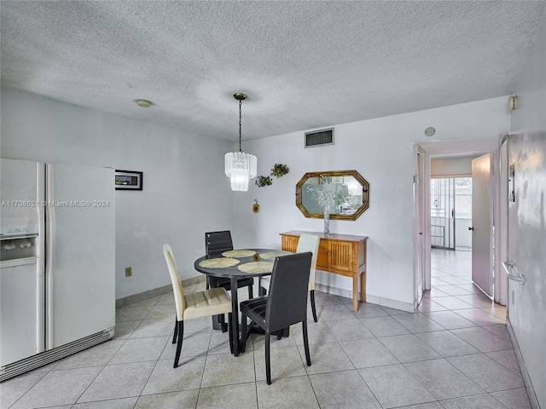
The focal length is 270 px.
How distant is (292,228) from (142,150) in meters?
2.44

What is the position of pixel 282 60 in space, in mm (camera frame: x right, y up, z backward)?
(73, 1072, -1989)

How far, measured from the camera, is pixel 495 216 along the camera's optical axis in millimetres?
3426

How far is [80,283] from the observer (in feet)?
7.87

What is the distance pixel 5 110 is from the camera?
2.48 meters

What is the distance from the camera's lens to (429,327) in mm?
2807

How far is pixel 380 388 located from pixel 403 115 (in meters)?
2.86

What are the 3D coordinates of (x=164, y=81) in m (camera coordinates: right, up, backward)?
(-0.95, 1.08, -2.34)

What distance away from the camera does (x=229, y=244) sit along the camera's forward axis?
3525 millimetres

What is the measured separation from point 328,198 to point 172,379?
2.77 metres

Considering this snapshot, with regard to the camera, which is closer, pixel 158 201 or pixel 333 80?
pixel 333 80

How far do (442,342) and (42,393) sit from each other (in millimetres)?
3273

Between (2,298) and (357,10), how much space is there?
3.09 m

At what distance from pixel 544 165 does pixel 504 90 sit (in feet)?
5.03

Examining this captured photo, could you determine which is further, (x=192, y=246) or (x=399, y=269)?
(x=192, y=246)

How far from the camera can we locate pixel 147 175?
3.67m

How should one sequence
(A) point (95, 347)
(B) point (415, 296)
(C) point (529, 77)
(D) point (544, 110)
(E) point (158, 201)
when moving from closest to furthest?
(D) point (544, 110)
(C) point (529, 77)
(A) point (95, 347)
(B) point (415, 296)
(E) point (158, 201)

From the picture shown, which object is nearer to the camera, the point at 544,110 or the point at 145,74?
the point at 544,110

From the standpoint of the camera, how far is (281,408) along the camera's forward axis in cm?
172

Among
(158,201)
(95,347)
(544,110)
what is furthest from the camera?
(158,201)

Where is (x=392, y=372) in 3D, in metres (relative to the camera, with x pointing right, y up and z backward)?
(0.93, -1.31, -2.07)

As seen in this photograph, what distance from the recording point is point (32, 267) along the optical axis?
84.3 inches

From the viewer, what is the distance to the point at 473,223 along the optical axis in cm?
420
